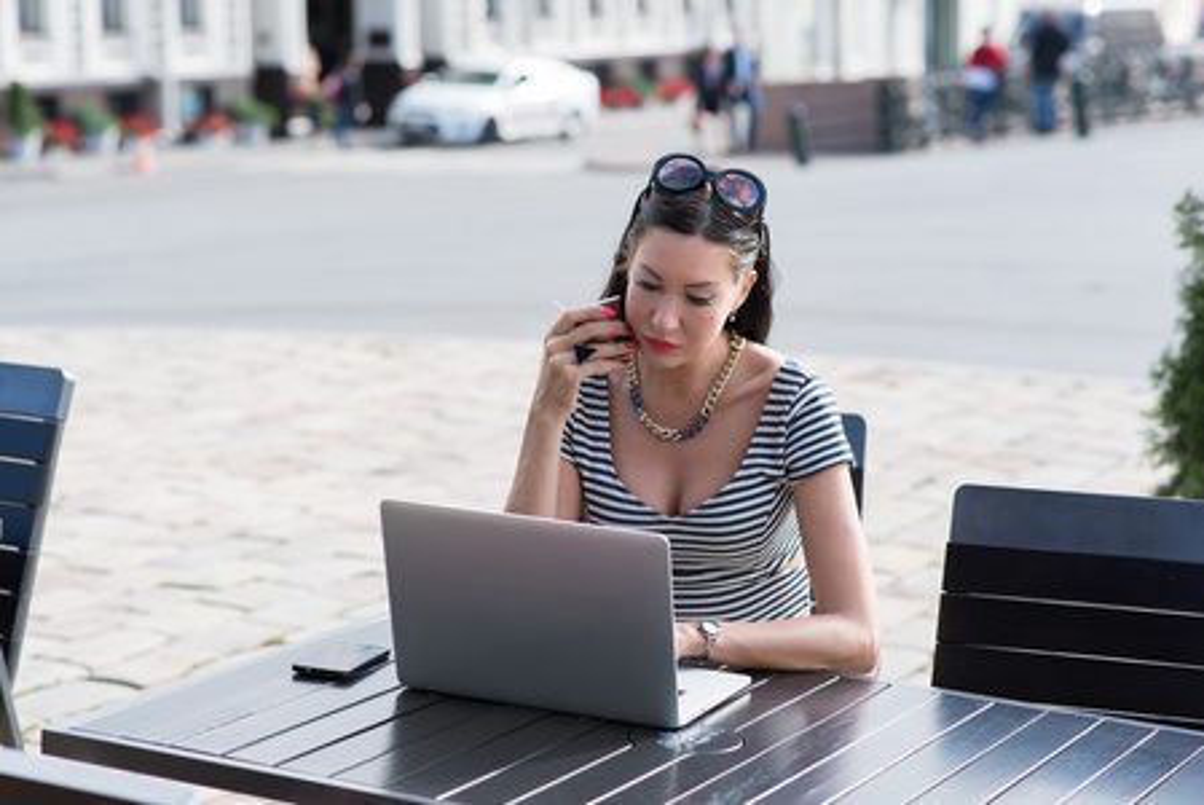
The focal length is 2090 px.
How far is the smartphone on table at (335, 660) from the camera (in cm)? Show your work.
Edges: (293, 662), (386, 661)
True size ≈ 15.2 cm
Size in pixels = √((386 − 293)² + (662 − 661)²) = 93 px
Distance = focal length × true size / size in pixels = 2090 × 15.2 / 93 = 341.6 cm
